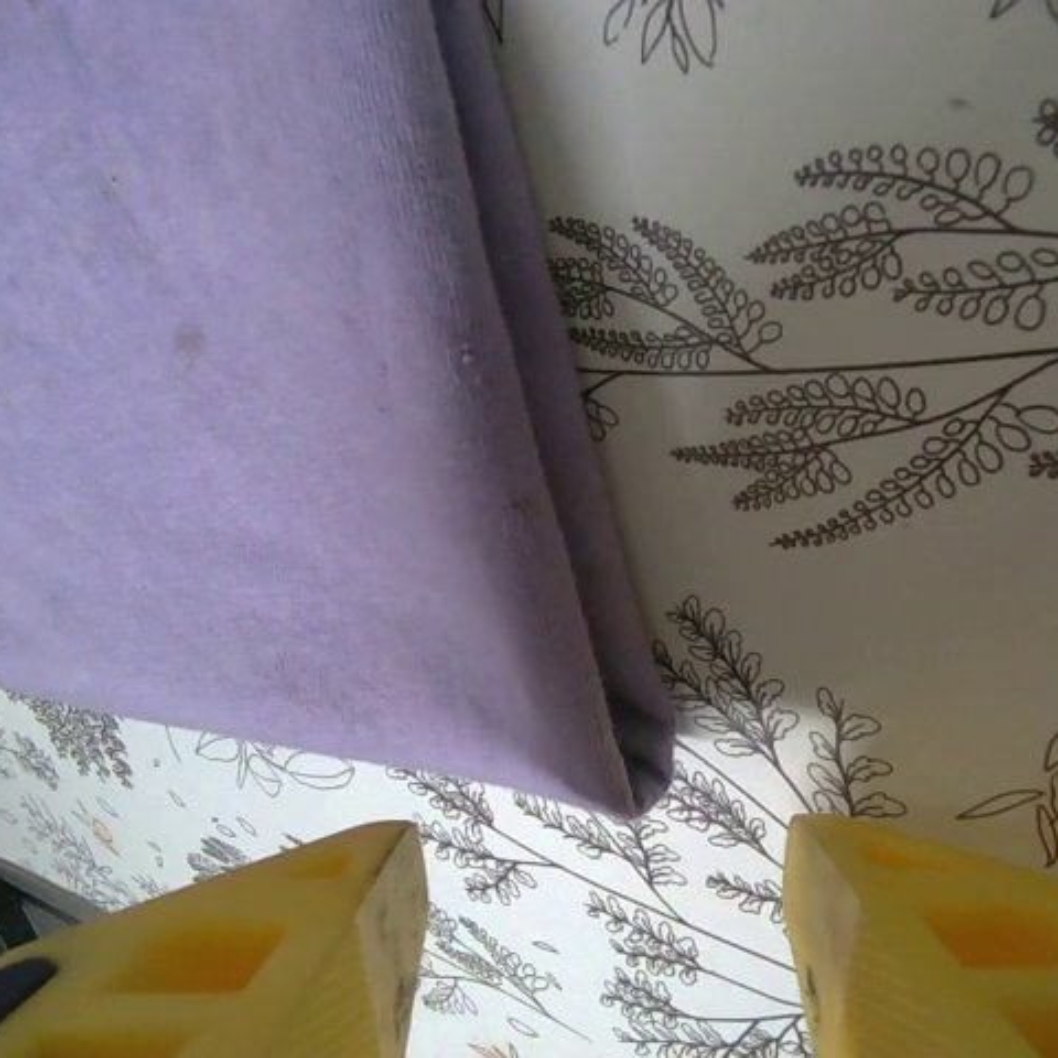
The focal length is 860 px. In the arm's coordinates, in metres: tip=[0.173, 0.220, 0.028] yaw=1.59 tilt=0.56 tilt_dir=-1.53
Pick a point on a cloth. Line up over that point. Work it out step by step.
Cloth: at (239, 452)
Where the gripper would land: (677, 764)
Gap right in the image ≈ -0.065 m
Gap up in the image ≈ 0.031 m
Image right, in the arm's axes = (cos(yaw), sin(yaw)) = (cos(1.59), sin(1.59)) = (-0.019, 1.000)
Image up, in the arm's axes = (-sin(yaw), cos(yaw)) = (-1.000, -0.019)
Move = gap right * image right + gap up * image up = -0.065 * (-0.019, 1.000) + 0.031 * (-1.000, -0.019) = (-0.030, -0.066) m
Target = tip + move = (0.173, 0.220) + (-0.030, -0.066) = (0.143, 0.154) m
Distance to move = sqrt((-0.030)^2 + (-0.066)^2) = 0.072 m
Lined up before moving (within 0.02 m)? 0.072 >= 0.02, so no
